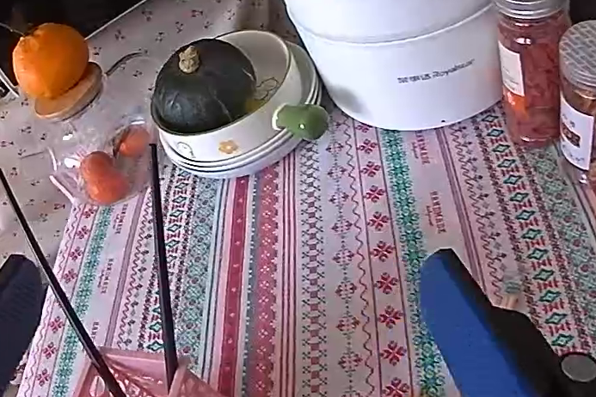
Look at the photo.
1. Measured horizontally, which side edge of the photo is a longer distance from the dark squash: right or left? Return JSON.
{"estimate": "right"}
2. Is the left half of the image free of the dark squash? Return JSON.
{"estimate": "no"}
